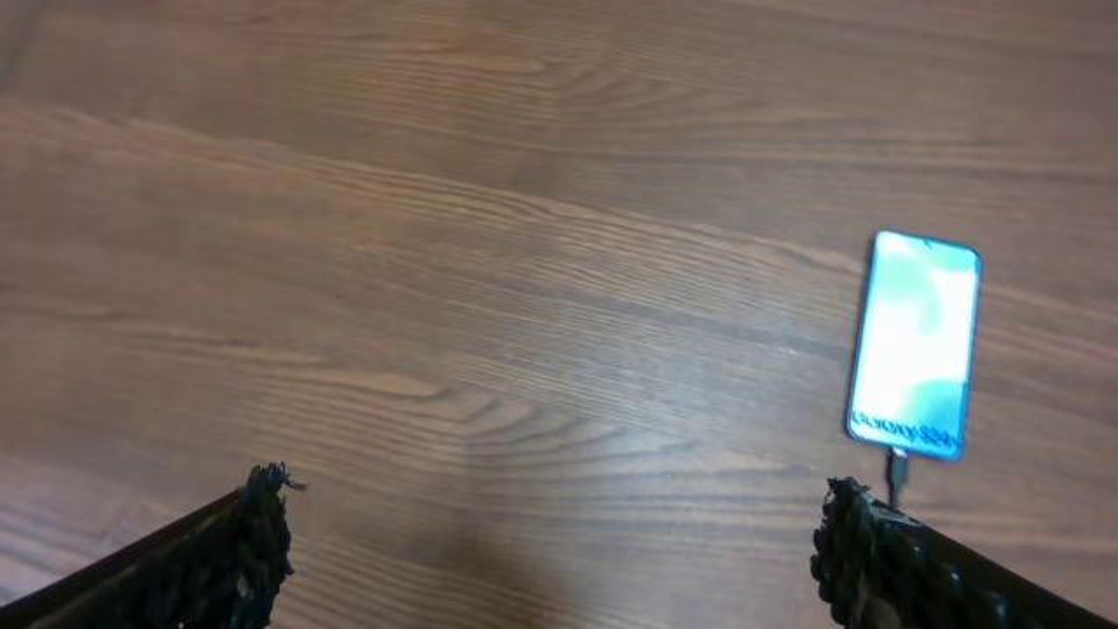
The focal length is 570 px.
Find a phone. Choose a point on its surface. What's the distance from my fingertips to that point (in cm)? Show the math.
Where the fingertips would meet: pixel (554, 516), depth ≈ 9.5 cm
Phone: pixel (910, 383), depth ≈ 39.5 cm
Ahead = object depth − fingertip depth = 39.5 − 9.5 = 30.0 cm
Right of the fingertips ≈ 24.7 cm
Down from the fingertips ≈ 1.4 cm
Distance = √(ahead² + right² + down²) = √(30.0² + 24.7² + 1.4²) = 38.9 cm
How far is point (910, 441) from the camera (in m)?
0.386
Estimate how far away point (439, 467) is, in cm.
40.5
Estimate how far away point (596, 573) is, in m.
0.384
